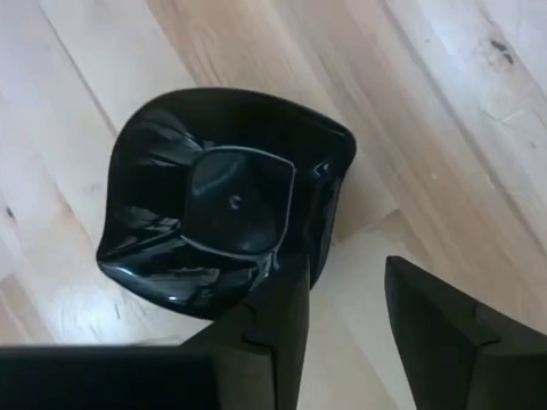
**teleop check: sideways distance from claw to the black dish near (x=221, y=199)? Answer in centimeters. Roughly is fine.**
4 cm left

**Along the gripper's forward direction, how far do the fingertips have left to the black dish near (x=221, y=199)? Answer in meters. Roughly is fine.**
0.02 m

